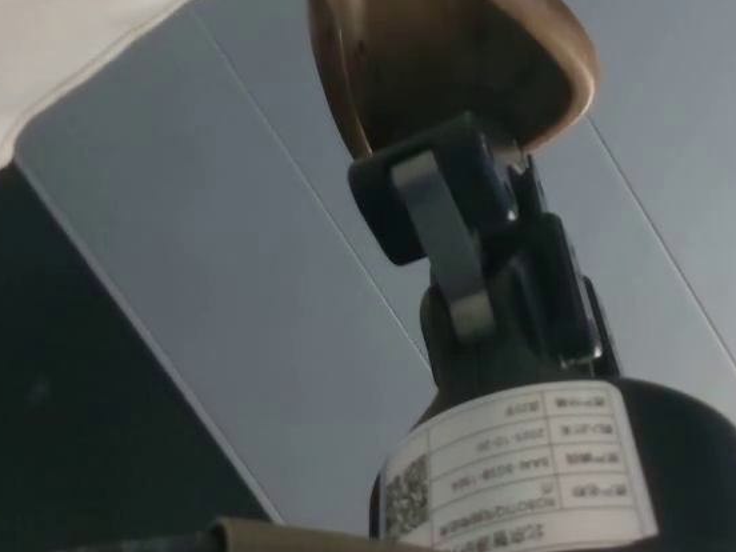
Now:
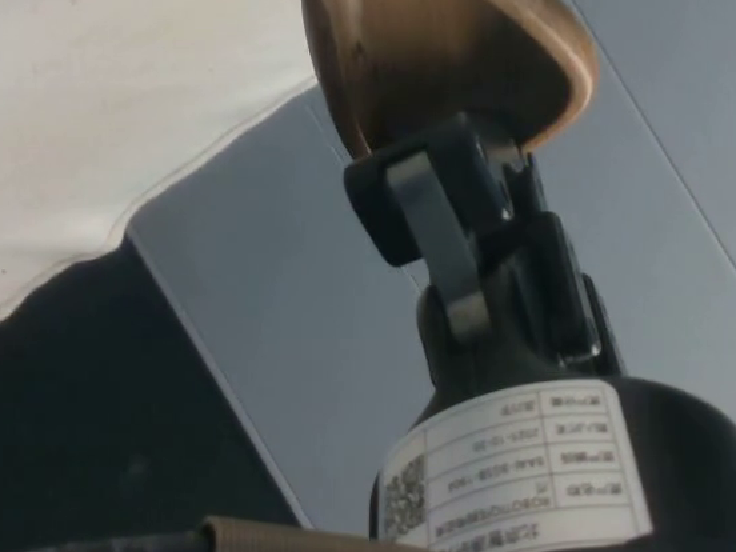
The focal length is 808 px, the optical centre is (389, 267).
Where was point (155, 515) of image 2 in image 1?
[63, 435]
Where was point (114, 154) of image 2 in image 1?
[0, 64]
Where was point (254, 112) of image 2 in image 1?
[145, 18]
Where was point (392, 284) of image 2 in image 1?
[293, 194]
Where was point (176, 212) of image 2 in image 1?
[60, 126]
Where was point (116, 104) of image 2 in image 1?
[3, 11]
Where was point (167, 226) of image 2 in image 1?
[50, 141]
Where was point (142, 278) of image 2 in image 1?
[27, 196]
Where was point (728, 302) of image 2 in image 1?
[612, 197]
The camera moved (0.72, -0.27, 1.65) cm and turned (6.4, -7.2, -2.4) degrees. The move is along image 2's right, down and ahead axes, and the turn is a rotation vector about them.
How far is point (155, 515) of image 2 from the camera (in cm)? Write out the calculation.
Match in image 1: (63, 435)
Lens distortion: small
Without the rotation = (63, 435) rotated by (-6.4, 7.2, 2.4) degrees = (160, 511)
Parallax in x = 160 − 155 = 5 px, too small to triangulate
Depth by eye ≈ 139.9 cm
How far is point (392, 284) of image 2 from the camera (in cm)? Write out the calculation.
Match in image 1: (293, 194)
Lens distortion: small
Without the rotation = (293, 194) rotated by (-6.4, 7.2, 2.4) degrees = (396, 283)
Parallax in x = 396 − 392 = 4 px, too small to triangulate
Depth by eye ≈ 128.0 cm
